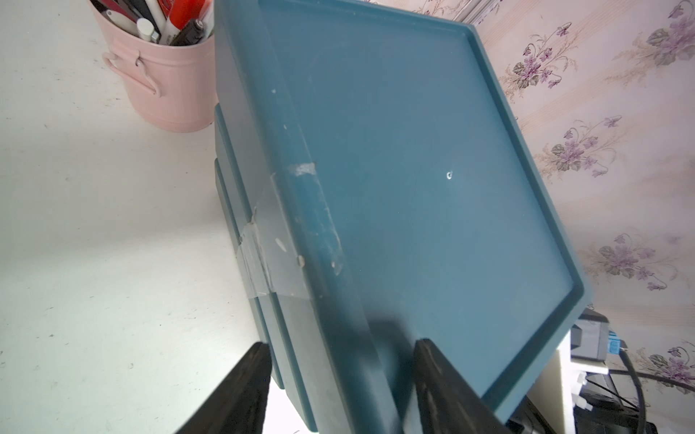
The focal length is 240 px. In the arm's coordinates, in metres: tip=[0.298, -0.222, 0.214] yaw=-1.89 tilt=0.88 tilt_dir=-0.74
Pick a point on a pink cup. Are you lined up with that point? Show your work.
Pink cup: pixel (167, 76)
Spot straight below the gripper: (343, 351)
Gap right in the image ≈ -0.110 m
Gap up in the image ≈ 0.191 m
Image right, in the arm's axes = (cos(yaw), sin(yaw)) = (cos(-1.89), sin(-1.89)) = (-0.314, -0.949)
Image up, in the arm's axes = (-sin(yaw), cos(yaw)) = (0.949, -0.314)
Move = gap right × image right + gap up × image up = -0.110 × (-0.314, -0.949) + 0.191 × (0.949, -0.314) = (0.216, 0.044) m
Goal = tip + move = (0.298, -0.222) + (0.216, 0.044) = (0.514, -0.178) m
Distance to move = √(0.216² + 0.044²) = 0.220 m
Lined up (within 0.02 m)? 0.220 ≥ 0.02, so no
